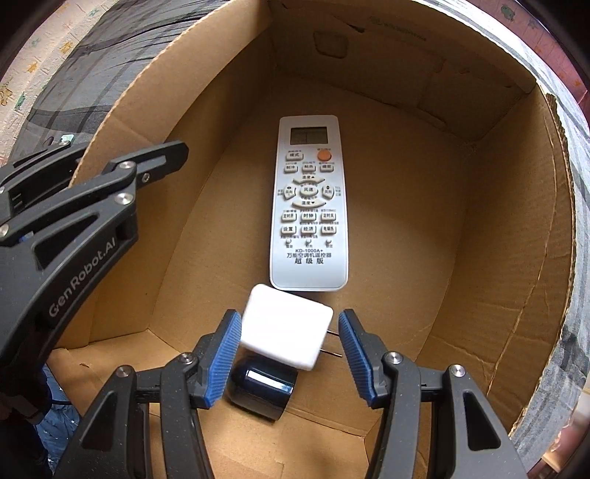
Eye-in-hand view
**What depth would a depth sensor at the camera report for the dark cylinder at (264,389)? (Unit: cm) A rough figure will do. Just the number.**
12

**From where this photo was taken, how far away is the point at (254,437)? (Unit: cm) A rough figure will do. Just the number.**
11

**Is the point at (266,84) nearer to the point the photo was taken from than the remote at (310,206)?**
no

